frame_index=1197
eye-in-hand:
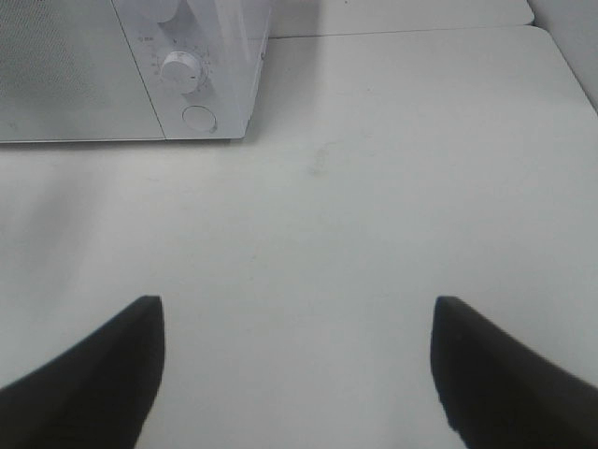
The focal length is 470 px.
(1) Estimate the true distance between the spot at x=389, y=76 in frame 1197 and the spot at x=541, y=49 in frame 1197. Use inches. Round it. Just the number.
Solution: 8
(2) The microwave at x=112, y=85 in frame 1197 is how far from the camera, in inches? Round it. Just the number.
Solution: 19
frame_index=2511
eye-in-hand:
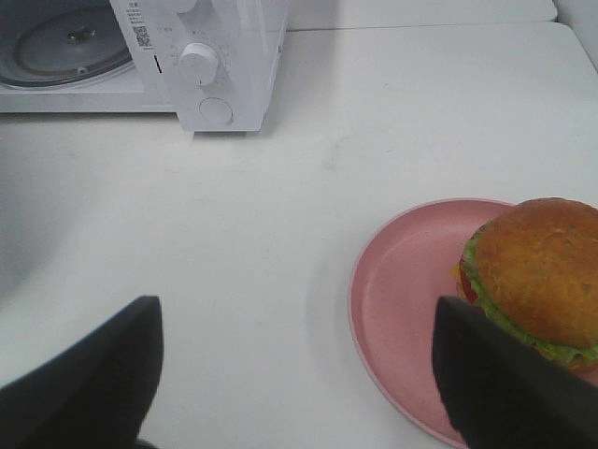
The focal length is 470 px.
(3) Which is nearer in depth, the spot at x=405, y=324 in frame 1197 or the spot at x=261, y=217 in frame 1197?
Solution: spot at x=405, y=324 in frame 1197
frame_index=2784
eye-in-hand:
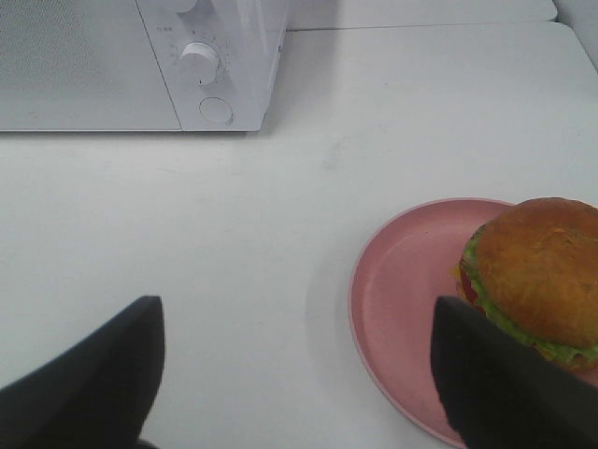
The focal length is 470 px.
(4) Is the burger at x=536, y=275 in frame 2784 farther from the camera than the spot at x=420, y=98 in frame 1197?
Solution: no
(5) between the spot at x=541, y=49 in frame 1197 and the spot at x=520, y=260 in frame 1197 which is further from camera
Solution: spot at x=541, y=49 in frame 1197
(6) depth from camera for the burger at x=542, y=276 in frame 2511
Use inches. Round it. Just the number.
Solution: 11
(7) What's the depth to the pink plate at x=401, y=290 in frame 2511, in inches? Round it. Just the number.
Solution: 15
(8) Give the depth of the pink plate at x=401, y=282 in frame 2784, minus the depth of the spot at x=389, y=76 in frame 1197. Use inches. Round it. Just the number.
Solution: -9
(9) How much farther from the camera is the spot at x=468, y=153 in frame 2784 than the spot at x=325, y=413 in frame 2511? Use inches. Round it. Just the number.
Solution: 6
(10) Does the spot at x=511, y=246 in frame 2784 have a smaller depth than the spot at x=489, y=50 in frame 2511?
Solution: yes
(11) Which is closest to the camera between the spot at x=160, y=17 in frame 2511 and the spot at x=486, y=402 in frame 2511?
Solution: spot at x=486, y=402 in frame 2511
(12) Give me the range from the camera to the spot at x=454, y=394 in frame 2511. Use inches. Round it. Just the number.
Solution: 4
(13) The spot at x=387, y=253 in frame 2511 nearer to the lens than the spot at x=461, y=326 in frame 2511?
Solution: no
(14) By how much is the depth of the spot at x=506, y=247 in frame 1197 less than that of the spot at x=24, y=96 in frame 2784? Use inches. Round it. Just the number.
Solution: 4
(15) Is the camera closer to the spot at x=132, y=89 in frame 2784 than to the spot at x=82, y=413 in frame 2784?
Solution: no
